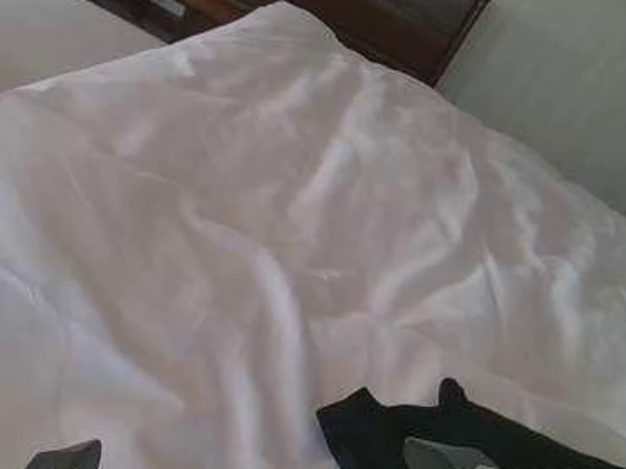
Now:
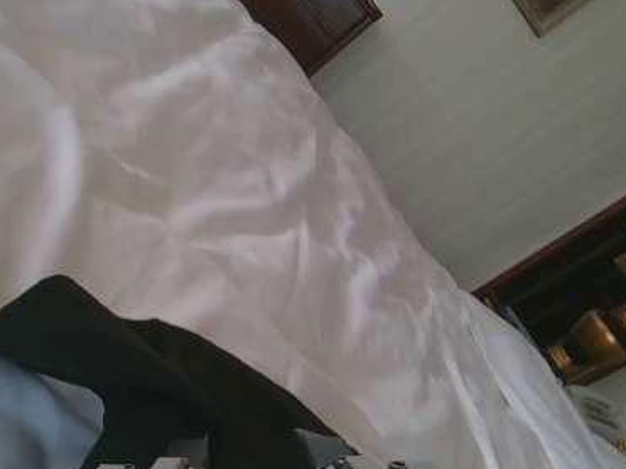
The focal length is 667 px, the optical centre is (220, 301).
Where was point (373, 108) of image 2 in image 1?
[515, 82]
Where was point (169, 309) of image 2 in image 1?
[400, 394]
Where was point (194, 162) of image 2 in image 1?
[372, 241]
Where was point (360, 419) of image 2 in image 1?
[607, 433]
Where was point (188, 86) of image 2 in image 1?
[342, 171]
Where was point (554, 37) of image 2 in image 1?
out of view
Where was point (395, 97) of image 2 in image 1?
[535, 62]
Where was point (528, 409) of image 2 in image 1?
out of view
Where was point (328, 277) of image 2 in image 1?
[529, 299]
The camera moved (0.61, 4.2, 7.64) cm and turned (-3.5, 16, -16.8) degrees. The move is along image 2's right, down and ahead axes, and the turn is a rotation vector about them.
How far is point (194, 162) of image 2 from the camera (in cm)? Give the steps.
In image 1: (372, 241)
Lens distortion: small
Without the rotation = (372, 241) rotated by (3.5, -16, 16.8) degrees = (202, 221)
Disparity in y = 221 - 162 = 59 px
Pixels from centre = 221 - 301 = -80 px
Depth = (focal length * move down - pixels from centre * move ahead) / disparity = (667 * 4.2 - (-80) * 7.64) / 59 = (2801.4 - (-611.2)) / 59 = 3412.6 / 59 = 57.8 cm
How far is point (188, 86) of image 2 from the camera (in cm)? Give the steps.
In image 1: (342, 171)
Lens distortion: small
Without the rotation = (342, 171) rotated by (3.5, -16, 16.8) degrees = (195, 145)
Disparity in y = 145 - 86 = 59 px
Pixels from centre = 145 - 301 = -156 px
Depth = (focal length * move down - pixels from centre * move ahead) / disparity = (667 * 4.2 - (-156) * 7.64) / 59 = (2801.4 - (-1191.84)) / 59 = 3993.24 / 59 = 67.7 cm
